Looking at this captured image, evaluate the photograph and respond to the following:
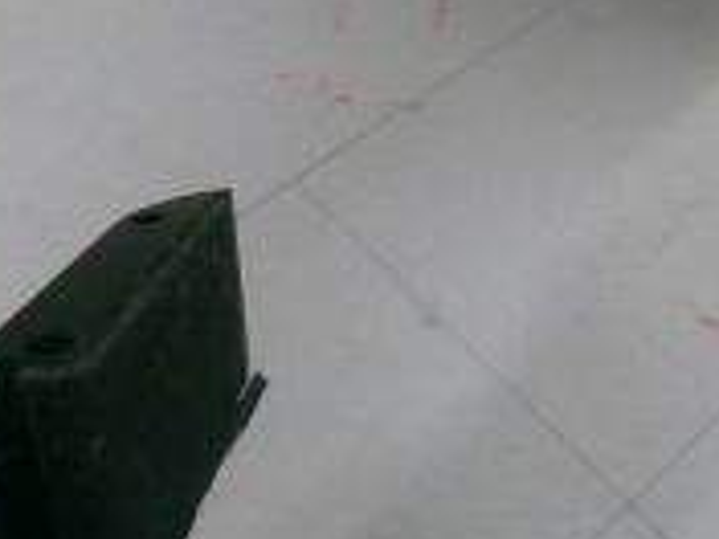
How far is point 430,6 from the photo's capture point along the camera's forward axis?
0.698ft

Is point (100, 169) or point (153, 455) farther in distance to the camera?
point (100, 169)

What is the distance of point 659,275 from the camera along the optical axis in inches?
6.70

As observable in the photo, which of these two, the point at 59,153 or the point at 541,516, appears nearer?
the point at 541,516

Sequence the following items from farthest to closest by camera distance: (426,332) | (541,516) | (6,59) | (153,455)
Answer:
(6,59) → (426,332) → (541,516) → (153,455)

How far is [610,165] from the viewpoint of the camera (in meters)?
0.185

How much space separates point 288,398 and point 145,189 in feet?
0.183

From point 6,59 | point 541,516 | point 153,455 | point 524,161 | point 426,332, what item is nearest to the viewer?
point 153,455

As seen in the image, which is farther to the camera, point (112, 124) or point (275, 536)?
point (112, 124)

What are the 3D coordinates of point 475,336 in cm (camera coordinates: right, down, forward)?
(2.2, 1.3, 16.5)

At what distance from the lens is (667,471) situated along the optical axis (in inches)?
5.83

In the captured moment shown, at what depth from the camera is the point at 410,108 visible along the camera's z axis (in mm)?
196

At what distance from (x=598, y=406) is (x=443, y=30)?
98 millimetres

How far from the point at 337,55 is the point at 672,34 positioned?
7.8 cm

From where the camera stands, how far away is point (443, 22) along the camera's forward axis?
0.687ft

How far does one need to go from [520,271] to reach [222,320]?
0.082 metres

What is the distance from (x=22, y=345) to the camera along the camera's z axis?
0.264ft

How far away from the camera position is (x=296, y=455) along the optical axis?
0.154 metres

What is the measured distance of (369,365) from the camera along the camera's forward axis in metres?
0.163

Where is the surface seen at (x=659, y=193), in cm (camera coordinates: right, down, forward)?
(6.3, -1.6, 18.1)

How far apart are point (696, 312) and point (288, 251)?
8.0 centimetres

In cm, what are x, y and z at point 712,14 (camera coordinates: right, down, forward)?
(8.5, -6.1, 20.8)

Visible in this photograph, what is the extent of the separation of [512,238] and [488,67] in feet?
0.153
